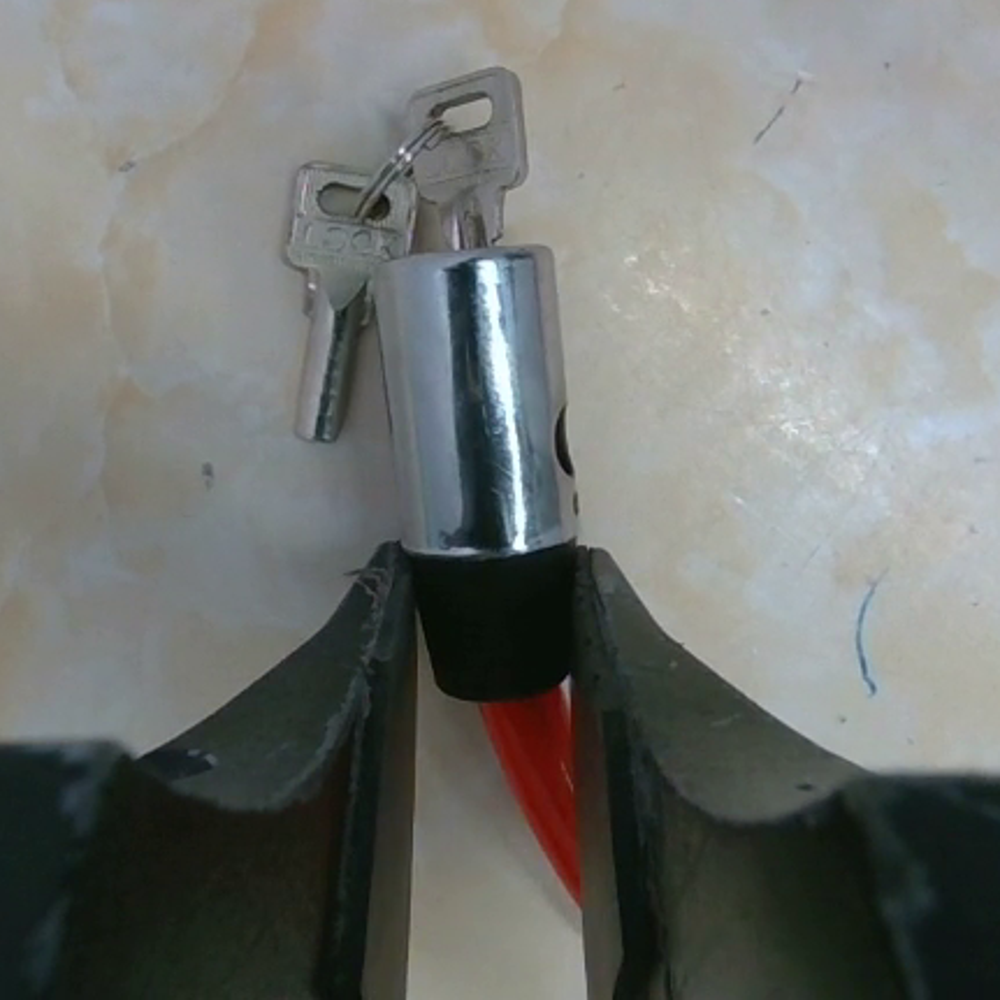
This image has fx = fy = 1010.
Q1. Is the key at (335, 247) less than 3 centimetres from the gripper's fingertips?
A1. No.

Q2. Is the chrome cylinder at (465, 305) less than 10 centimetres from the gripper's fingertips?
A2. Yes.

